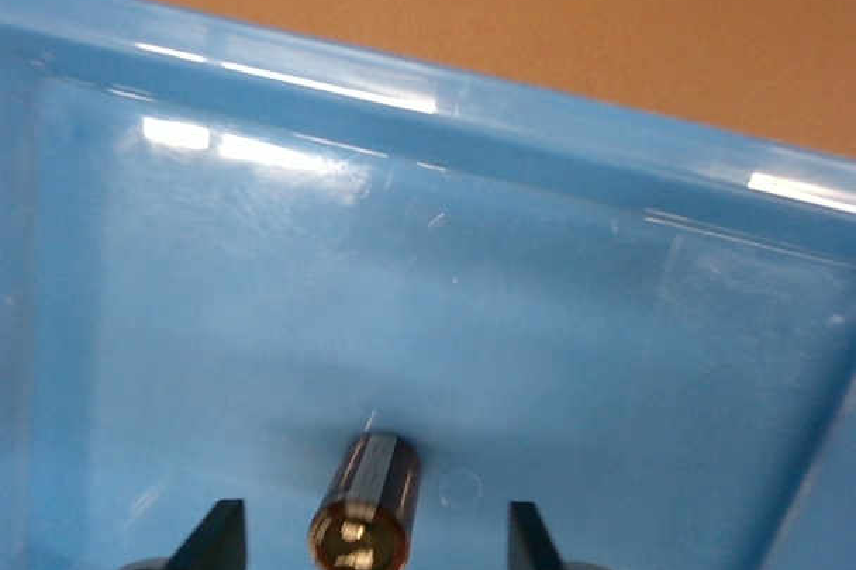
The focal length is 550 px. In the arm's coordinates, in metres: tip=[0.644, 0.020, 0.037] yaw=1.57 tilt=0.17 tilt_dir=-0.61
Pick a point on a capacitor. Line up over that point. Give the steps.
Capacitor: at (359, 532)
Spot straight below the gripper: (375, 540)
Gap right in the image ~ -0.003 m
Gap up in the image ~ 0.009 m
Image right, in the arm's axes = (cos(yaw), sin(yaw)) = (cos(1.57), sin(1.57)) = (0.001, 1.000)
Image up, in the arm's axes = (-sin(yaw), cos(yaw)) = (-1.000, 0.001)
Move = gap right * image right + gap up * image up = -0.003 * (0.001, 1.000) + 0.009 * (-1.000, 0.001) = (-0.009, -0.003) m
Goal = tip + move = (0.644, 0.020) + (-0.009, -0.003) = (0.635, 0.017) m
Distance to move = sqrt((-0.009)**2 + (-0.003)**2) = 0.009 m
Already lined up (within 0.02 m)? 0.009 < 0.02, so yes
